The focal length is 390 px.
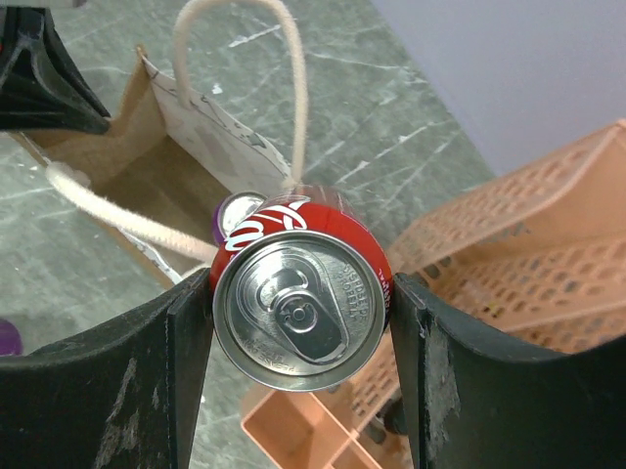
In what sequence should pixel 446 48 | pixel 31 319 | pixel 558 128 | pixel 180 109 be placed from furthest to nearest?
pixel 446 48 → pixel 558 128 → pixel 31 319 → pixel 180 109

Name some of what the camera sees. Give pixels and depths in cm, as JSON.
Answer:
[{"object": "red can", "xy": [294, 323], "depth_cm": 11.9}]

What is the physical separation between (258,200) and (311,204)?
0.224 meters

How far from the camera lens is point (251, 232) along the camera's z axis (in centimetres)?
12.2

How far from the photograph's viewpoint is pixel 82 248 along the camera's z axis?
409 millimetres

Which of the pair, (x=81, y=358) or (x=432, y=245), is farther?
(x=432, y=245)

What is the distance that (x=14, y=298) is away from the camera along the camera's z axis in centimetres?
38.6

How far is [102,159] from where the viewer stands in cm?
34.9

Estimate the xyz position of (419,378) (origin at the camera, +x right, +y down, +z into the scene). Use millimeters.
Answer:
(26, 39, 102)

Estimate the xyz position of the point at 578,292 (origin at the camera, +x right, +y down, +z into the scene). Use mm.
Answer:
(190, 45, 280)

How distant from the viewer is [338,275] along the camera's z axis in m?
0.119

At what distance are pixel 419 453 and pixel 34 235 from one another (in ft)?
1.466

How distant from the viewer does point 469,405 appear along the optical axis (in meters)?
0.068

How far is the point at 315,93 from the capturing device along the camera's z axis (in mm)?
509

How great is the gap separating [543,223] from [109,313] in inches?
17.47

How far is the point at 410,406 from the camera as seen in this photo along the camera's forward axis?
112 mm

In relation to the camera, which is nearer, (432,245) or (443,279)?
(432,245)

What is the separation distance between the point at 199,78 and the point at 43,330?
332 millimetres
